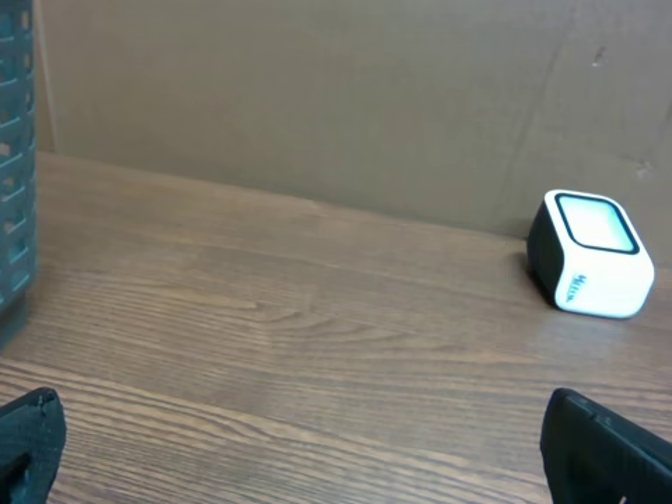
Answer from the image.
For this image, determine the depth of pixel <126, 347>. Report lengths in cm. In camera coordinates, pixel <126, 347> has a depth of 33.0 cm.
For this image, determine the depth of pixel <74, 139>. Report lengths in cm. In camera coordinates, pixel <74, 139> has a depth of 62.5 cm.
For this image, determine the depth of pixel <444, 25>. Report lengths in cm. In camera coordinates, pixel <444, 25> has a depth of 51.6 cm.
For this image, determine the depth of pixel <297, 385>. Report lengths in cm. In camera coordinates, pixel <297, 385> has a depth of 32.9 cm.
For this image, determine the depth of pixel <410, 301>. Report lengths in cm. In camera coordinates, pixel <410, 301> has a depth of 44.9 cm.
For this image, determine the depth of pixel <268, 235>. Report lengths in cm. In camera coordinates, pixel <268, 235> has a depth of 51.7 cm.
